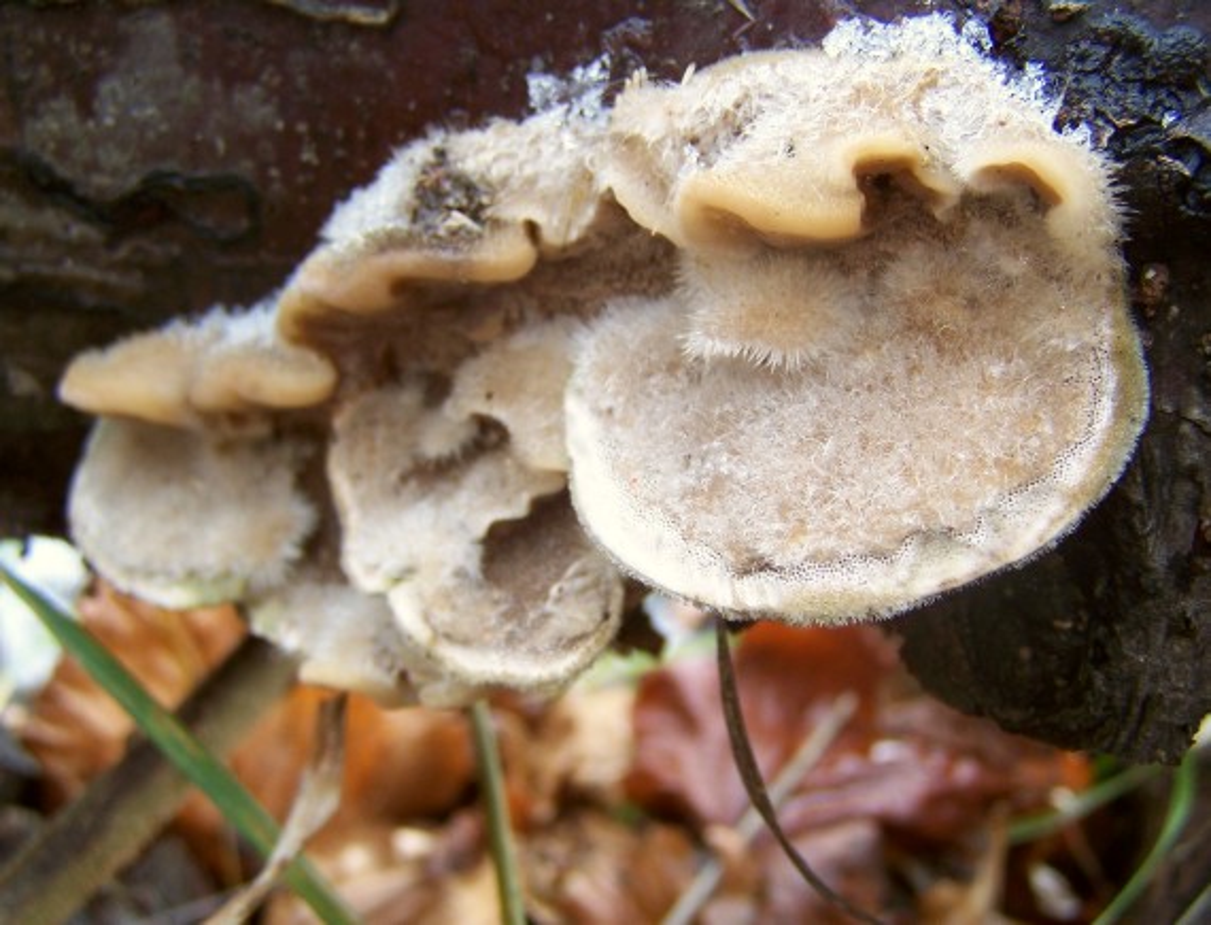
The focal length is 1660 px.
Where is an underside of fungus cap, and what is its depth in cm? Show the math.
Position in the image: (857, 417)
Endpoints: (572, 485), (1137, 354)
Apparent size = sqrt((1137 - 572)^2 + (485 - 354)^2) = 580 px
Physical size ≈ 5.2 cm
Distance from the camera = focal length * physical size / apparent size = 1660 * 5.2 / 580 = 14.9 cm
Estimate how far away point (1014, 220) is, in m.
0.148
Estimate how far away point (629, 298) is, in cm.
16.6
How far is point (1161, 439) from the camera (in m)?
0.155
